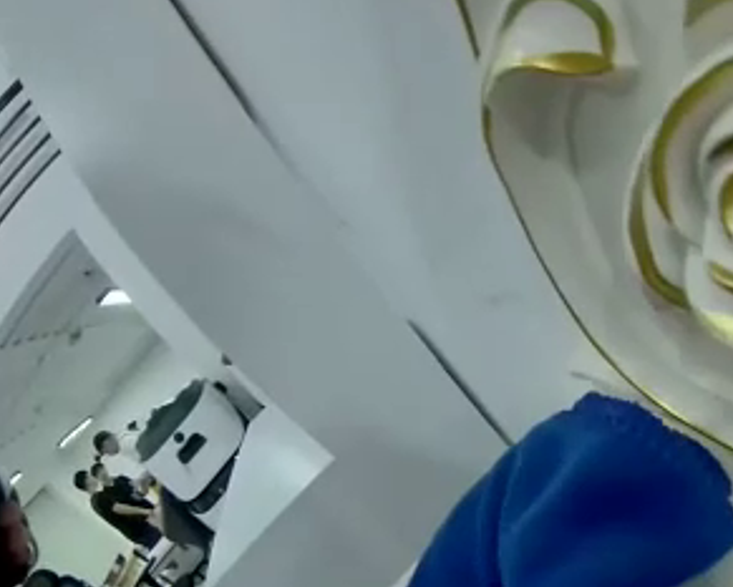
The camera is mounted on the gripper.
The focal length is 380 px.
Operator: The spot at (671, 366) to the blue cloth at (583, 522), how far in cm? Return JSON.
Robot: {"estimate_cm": 5.4}
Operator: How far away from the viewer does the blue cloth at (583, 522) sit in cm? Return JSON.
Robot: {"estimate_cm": 7.2}
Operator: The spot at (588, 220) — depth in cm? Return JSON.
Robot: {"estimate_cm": 9.2}
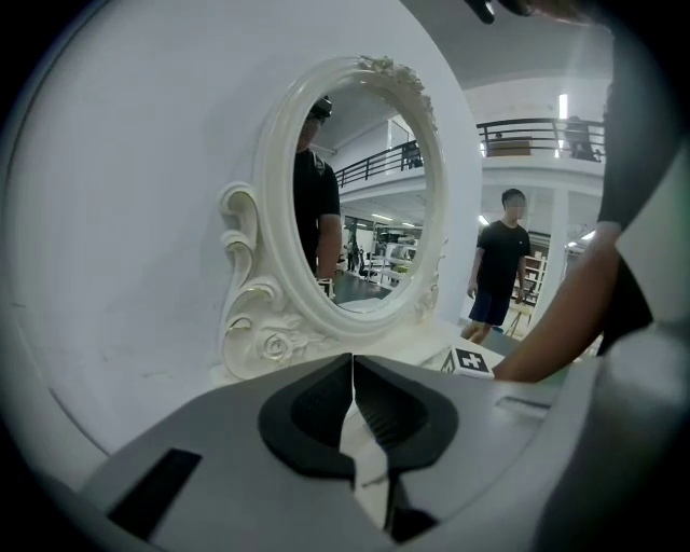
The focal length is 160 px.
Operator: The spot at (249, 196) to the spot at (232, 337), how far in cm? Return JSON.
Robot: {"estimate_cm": 19.9}
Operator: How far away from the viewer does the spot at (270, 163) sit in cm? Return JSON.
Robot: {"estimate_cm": 17.5}
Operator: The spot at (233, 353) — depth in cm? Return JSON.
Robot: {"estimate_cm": 20.6}
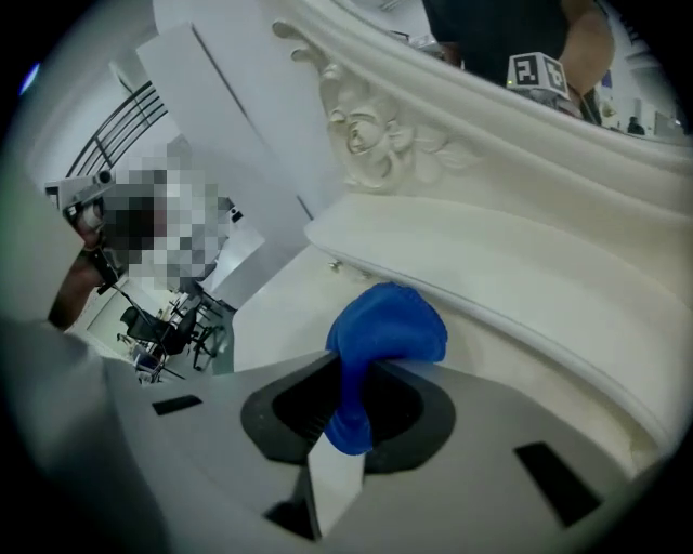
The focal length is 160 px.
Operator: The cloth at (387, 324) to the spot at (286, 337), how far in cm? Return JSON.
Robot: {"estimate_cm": 23.7}
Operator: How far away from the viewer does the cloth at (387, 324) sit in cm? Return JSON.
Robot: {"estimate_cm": 9.9}
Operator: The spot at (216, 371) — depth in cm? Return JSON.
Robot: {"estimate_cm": 140.8}
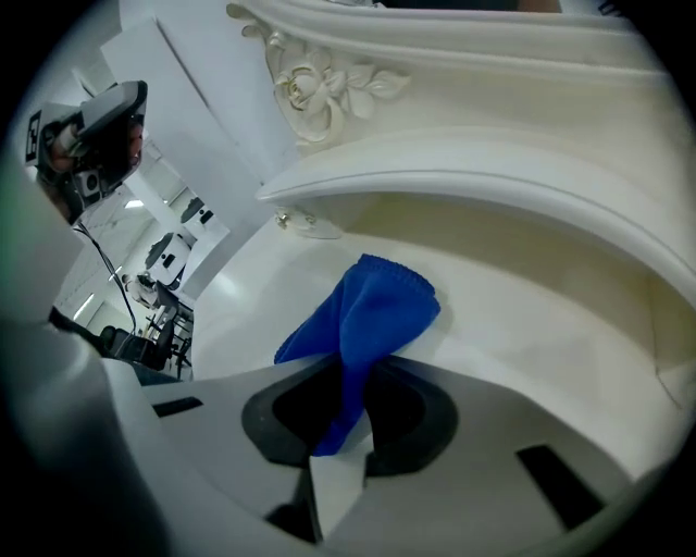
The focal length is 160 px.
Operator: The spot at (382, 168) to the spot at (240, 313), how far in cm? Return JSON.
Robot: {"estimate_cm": 26.4}
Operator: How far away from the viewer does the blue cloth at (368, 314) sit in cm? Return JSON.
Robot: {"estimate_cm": 10.0}
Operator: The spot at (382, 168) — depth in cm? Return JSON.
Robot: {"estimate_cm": 8.9}
